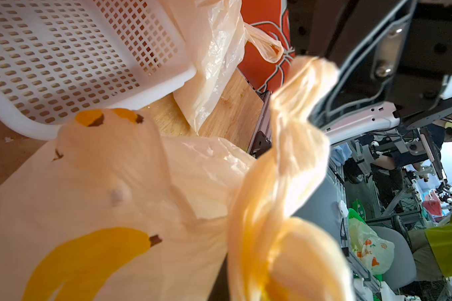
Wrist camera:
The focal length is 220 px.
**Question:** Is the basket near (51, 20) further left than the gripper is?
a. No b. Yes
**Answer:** b. Yes

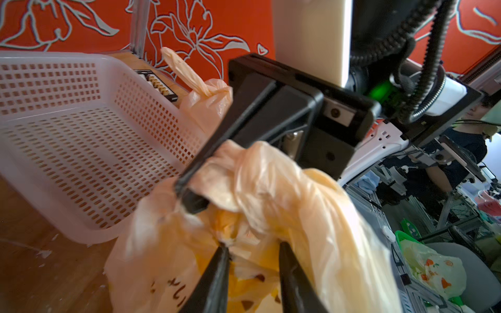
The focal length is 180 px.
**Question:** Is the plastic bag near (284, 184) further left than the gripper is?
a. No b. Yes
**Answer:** a. No

